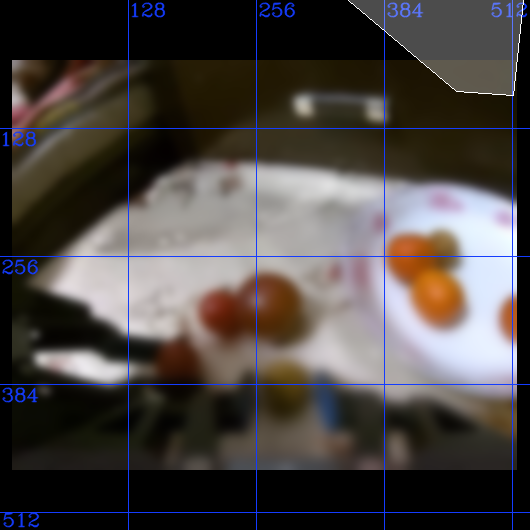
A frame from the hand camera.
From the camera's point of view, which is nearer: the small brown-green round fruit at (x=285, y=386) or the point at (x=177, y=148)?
The small brown-green round fruit at (x=285, y=386).

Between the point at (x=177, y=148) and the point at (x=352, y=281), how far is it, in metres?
0.367 m.

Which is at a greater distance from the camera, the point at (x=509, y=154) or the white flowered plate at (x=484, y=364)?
The point at (x=509, y=154).

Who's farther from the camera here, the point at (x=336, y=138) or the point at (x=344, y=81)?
The point at (x=336, y=138).

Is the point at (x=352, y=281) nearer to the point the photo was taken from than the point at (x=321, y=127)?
Yep.

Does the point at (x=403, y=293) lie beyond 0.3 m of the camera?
Nope.

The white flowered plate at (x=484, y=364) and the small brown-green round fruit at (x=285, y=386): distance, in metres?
0.115 m.

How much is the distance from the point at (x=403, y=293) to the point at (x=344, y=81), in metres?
0.201 m.

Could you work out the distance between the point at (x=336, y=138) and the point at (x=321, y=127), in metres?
0.020 m.

